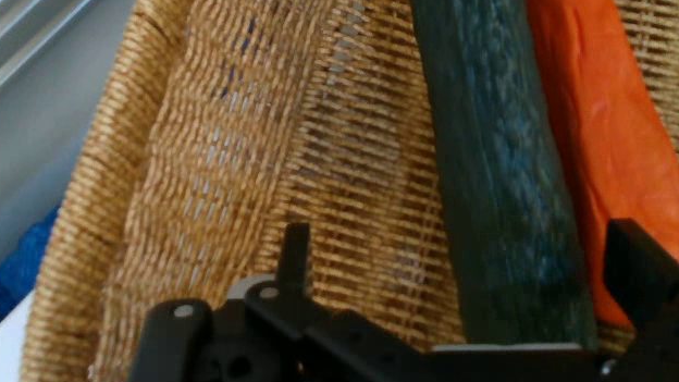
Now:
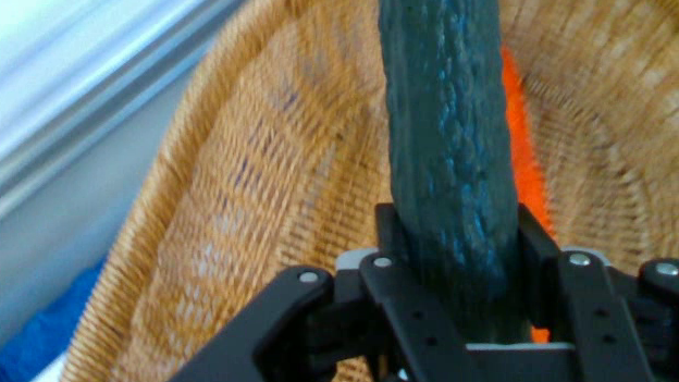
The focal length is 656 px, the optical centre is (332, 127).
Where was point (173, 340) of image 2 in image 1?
[182, 244]
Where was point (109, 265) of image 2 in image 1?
[84, 156]
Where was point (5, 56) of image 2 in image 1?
out of view
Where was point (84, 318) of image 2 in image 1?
[57, 227]
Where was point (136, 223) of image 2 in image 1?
[115, 99]
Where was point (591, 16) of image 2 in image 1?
out of view
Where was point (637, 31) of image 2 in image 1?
out of view
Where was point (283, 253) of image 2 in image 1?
[310, 131]
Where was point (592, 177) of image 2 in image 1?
out of view
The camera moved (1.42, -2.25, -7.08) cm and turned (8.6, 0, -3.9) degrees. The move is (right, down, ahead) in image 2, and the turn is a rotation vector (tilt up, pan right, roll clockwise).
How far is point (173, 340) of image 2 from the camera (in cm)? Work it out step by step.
Match in image 1: (182, 244)
Lens distortion: small
Corrected for the turn = (182, 244) rotated by (-8.6, 0, 3.9) degrees = (165, 338)
Shift in x = 165 - 173 = -8 px, too small to triangulate
Depth by eye ≈ 29.6 cm
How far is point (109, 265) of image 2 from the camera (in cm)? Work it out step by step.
Match in image 1: (84, 156)
Lens distortion: small
Corrected for the turn = (84, 156) rotated by (-8.6, 0, 3.9) degrees = (75, 239)
Shift in x = 75 - 109 = -34 px
Pixels from centre = 75 - 332 = -257 px
Depth = (focal length × move right - pixels from centre × move ahead) / shift = (656 × 1.42 - (-257) × (-7.08)) / (-34) = (931.52 - 1819.56) / (-34) = -888.04 / (-34) = 26.1 cm
